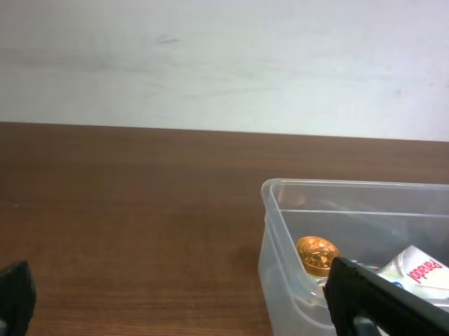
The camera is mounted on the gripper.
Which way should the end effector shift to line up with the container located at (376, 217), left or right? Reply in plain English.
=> To bring the tool in line with the container, nudge it right.
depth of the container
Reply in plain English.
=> The range from the camera to the container is 287 millimeters.
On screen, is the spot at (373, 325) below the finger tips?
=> Yes.
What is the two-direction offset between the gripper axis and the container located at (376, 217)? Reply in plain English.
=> The alignment correction needed for the container located at (376, 217) in the gripper frame is 184 millimeters to the right and 96 millimeters down.
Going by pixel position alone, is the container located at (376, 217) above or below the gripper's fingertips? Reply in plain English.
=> In the photo, the container located at (376, 217) is above the gripper's fingertips.
